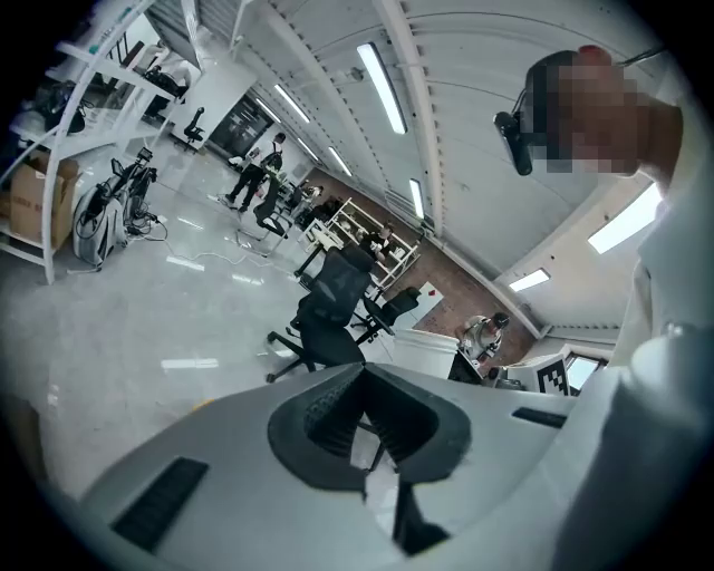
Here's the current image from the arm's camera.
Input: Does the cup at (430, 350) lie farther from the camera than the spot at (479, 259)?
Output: no
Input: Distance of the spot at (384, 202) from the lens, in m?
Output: Relative to the camera, the spot at (384, 202) sits at a depth of 5.033 meters.
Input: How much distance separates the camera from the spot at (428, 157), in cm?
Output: Looking through the camera, the spot at (428, 157) is about 207.1 centimeters away.
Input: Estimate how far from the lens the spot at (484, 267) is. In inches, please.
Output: Seen from the camera, the spot at (484, 267) lies at a depth of 144.2 inches.
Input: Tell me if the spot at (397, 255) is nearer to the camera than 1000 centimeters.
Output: yes
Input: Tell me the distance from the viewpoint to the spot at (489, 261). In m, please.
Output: The spot at (489, 261) appears at a camera distance of 3.354 meters.
